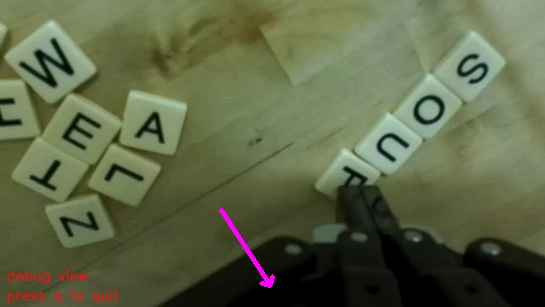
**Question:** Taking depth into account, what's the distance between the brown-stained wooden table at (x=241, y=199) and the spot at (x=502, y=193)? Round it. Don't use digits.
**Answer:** Eleven centimetres.

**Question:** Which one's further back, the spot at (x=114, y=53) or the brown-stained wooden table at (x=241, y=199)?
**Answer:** The brown-stained wooden table at (x=241, y=199).

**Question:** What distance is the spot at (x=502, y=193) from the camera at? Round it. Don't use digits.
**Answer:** Nineteen centimetres.

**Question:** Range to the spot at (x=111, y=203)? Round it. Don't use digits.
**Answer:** Seventeen centimetres.

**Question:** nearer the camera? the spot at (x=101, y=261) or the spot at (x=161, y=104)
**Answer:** The spot at (x=161, y=104).

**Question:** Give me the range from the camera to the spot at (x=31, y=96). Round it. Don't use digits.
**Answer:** Fifteen centimetres.

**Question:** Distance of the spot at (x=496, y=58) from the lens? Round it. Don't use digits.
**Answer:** Seventeen centimetres.

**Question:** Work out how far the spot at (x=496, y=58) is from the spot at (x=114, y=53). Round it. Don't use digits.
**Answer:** Thirteen centimetres.

